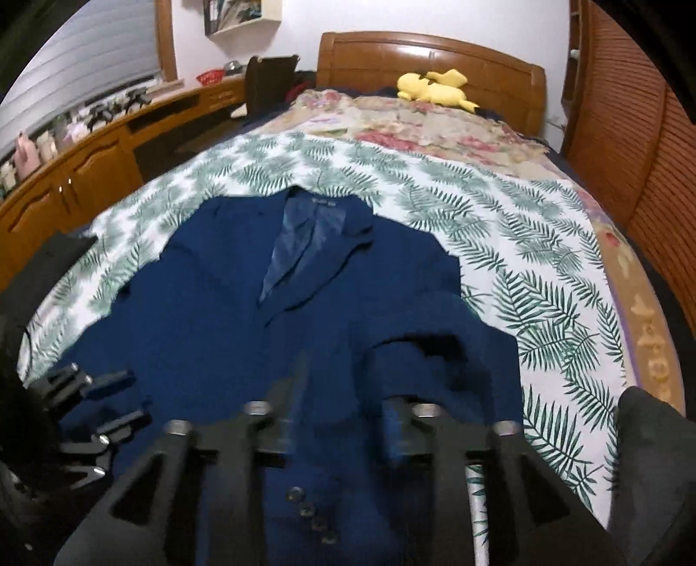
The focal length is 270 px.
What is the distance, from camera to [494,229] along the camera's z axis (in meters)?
0.421

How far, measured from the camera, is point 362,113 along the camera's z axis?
3.548 feet

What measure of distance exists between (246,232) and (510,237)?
18.01 inches

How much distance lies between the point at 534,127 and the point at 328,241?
1671 mm

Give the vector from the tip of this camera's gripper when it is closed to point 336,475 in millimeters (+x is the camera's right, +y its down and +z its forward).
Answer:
(-4, 109, 43)

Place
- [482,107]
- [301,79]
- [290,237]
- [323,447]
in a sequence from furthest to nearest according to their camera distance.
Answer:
1. [301,79]
2. [482,107]
3. [290,237]
4. [323,447]

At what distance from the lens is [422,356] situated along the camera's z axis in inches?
9.13

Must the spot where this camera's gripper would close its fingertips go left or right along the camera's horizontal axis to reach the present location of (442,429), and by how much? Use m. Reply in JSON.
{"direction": "right", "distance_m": 0.030}

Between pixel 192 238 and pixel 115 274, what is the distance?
0.176m

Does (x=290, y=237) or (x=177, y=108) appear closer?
(x=290, y=237)

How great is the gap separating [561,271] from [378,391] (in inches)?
15.19

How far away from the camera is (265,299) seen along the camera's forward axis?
305 mm

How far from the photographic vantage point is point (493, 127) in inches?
39.27

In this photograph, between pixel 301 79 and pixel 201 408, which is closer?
pixel 201 408

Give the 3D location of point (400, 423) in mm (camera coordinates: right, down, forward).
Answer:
(20, 45, 79)

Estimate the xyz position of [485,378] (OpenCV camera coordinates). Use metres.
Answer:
(0.139, 0.085, 0.220)

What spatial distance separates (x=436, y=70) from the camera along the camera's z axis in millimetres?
1105

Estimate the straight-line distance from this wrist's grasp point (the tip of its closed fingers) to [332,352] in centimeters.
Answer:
12.8

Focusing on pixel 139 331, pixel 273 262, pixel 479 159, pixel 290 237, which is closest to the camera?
pixel 139 331

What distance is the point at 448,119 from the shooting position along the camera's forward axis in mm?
1011

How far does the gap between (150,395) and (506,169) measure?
0.960m

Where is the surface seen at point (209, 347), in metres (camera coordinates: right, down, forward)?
(-0.140, 0.062, 0.257)

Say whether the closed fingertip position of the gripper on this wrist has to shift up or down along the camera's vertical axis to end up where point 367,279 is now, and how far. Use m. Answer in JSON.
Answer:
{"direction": "up", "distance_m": 0.048}

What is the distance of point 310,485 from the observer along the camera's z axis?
0.164 m

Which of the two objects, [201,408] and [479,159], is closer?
[201,408]

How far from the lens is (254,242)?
38.4 centimetres

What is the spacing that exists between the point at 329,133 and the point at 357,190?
46.5 cm
